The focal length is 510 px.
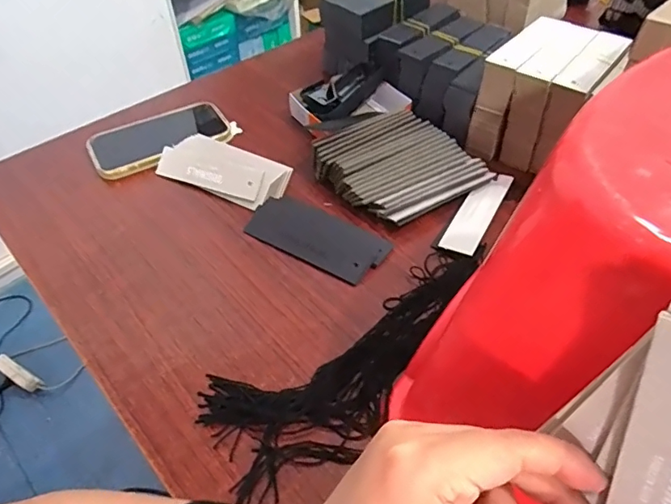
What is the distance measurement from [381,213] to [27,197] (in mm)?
379

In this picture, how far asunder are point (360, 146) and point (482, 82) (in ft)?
0.442

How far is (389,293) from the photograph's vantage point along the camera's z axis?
1.432 feet

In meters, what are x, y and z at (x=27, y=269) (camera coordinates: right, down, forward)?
(-0.285, 0.016, 0.457)

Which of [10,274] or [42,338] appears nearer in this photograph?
[42,338]

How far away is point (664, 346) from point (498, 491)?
0.304 ft

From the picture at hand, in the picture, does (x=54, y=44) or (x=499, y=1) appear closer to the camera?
(x=499, y=1)

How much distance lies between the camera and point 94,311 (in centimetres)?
42.7

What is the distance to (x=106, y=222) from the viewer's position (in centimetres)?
50.5

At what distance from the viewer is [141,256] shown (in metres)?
0.478

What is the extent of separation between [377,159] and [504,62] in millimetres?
149

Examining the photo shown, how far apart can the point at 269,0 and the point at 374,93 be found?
1141 millimetres

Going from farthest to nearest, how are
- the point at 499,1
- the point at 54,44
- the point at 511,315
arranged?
the point at 54,44, the point at 499,1, the point at 511,315

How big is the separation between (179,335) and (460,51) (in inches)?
16.80

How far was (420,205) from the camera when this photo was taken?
0.493 m

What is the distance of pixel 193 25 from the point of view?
148.2cm

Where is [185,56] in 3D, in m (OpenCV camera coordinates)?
(-0.448, -0.583, 1.499)

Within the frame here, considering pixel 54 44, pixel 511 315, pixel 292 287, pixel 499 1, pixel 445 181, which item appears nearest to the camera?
pixel 511 315

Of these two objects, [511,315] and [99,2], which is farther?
[99,2]

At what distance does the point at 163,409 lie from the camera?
1.207 ft

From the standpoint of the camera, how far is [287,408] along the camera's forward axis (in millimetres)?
357

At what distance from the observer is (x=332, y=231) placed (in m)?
0.488

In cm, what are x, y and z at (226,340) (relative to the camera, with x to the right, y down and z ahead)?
(-8.8, 7.2, 40.6)
